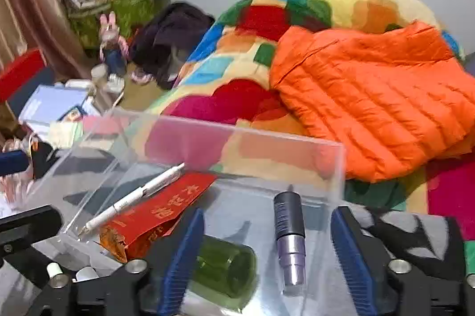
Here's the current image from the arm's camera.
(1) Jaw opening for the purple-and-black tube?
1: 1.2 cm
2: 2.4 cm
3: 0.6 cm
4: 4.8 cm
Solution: 2: 2.4 cm
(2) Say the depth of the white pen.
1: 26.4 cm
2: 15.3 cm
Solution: 1: 26.4 cm
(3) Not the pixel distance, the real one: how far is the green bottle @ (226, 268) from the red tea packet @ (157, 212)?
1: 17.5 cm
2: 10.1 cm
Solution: 2: 10.1 cm
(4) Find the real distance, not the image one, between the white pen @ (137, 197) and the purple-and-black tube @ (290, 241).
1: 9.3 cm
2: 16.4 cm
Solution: 2: 16.4 cm
